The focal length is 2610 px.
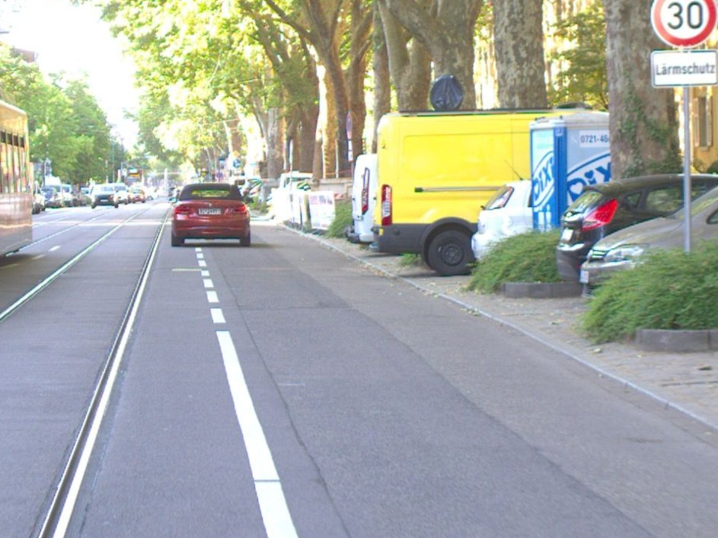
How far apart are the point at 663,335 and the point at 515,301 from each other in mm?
8651

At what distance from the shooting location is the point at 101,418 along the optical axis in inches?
651

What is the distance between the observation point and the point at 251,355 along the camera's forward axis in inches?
866

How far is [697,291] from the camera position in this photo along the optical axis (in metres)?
22.5

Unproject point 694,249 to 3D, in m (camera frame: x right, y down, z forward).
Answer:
(3.11, -0.18, 24.36)

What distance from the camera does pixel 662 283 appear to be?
23.2 meters

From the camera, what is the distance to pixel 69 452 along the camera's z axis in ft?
47.1

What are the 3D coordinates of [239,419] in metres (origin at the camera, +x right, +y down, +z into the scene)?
(-0.74, 0.93, 16.27)

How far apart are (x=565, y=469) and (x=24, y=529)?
12.6 ft

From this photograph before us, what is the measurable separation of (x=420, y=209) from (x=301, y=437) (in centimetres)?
2475

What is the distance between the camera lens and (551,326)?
26556 millimetres

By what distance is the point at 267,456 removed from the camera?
13993 millimetres

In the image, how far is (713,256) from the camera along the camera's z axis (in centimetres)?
2306

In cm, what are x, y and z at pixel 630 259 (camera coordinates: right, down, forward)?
(275, -10, 2670)

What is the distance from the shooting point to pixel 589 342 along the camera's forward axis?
2430 cm
